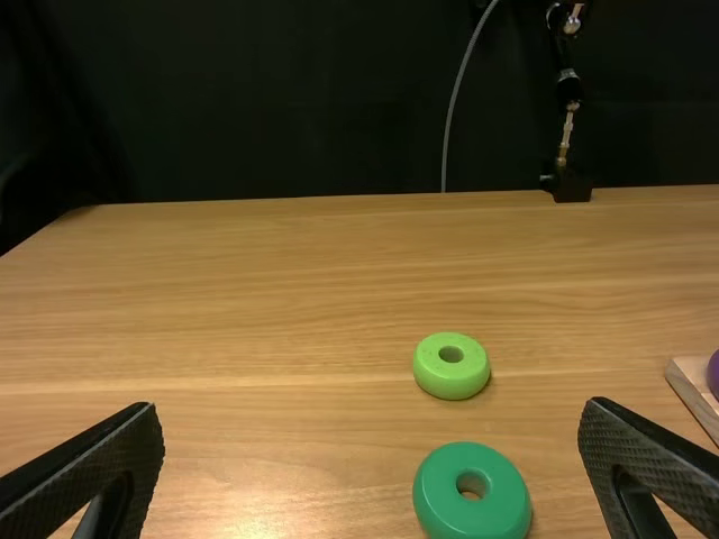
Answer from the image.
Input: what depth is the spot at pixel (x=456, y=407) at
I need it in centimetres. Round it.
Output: Somewhere near 28 cm.
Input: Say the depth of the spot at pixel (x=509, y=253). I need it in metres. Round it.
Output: The depth is 0.46 m.
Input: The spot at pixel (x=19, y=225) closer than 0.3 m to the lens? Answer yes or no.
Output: No.
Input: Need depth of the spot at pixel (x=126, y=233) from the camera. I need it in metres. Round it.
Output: Roughly 0.53 m.
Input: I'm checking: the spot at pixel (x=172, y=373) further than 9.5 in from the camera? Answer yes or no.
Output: Yes.
